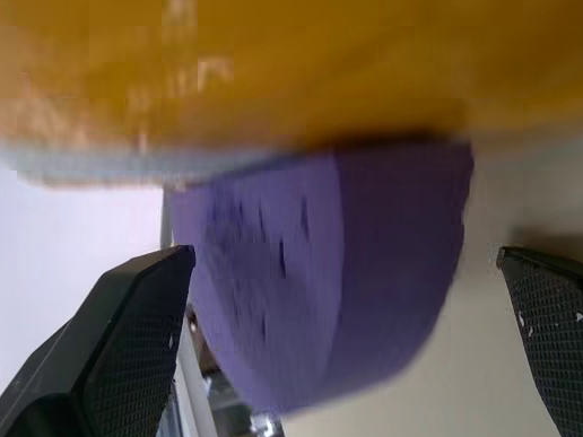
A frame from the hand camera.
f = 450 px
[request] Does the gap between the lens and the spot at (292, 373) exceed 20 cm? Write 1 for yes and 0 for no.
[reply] 0
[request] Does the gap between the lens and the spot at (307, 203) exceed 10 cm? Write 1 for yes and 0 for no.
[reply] 0
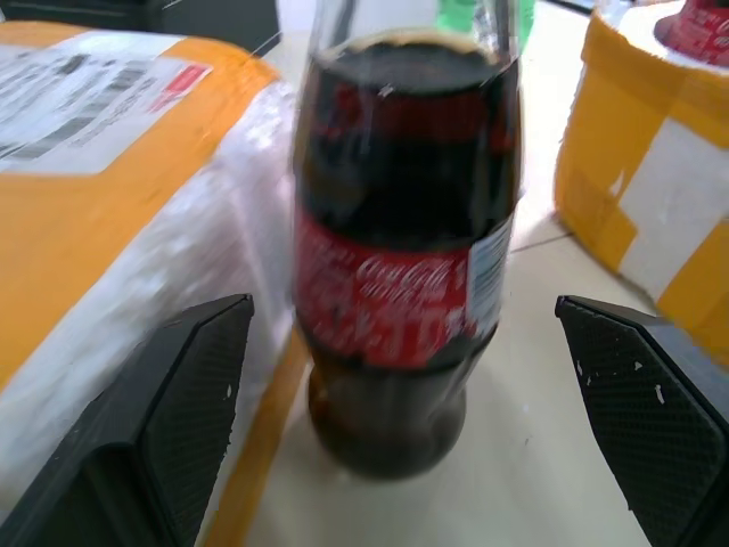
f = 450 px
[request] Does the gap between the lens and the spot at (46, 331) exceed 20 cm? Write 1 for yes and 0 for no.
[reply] 0
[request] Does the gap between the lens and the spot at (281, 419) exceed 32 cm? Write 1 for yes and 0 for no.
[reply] 0
